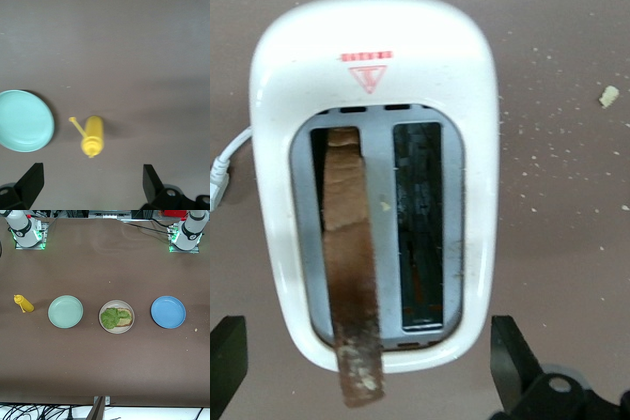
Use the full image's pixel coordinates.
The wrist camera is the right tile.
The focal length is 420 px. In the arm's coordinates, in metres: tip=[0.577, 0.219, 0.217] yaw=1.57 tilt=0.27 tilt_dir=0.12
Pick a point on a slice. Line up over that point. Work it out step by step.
Slice: at (350, 250)
Where the gripper would land: (370, 325)
Offset right in the image ~ -0.006 m
Offset up in the image ~ 0.031 m
Image right, in the arm's axes = (cos(yaw), sin(yaw)) = (cos(1.57), sin(1.57)) = (0.001, 1.000)
Image up, in the arm's axes = (-sin(yaw), cos(yaw)) = (-1.000, 0.001)
Move = offset right * image right + offset up * image up = -0.006 * (0.001, 1.000) + 0.031 * (-1.000, 0.001) = (-0.031, -0.006) m
Target = tip + move = (0.577, 0.219) + (-0.031, -0.006) = (0.546, 0.213) m
Distance to move = sqrt((-0.031)**2 + (-0.006)**2) = 0.032 m
Lined up before moving (within 0.02 m)? 0.032 >= 0.02, so no
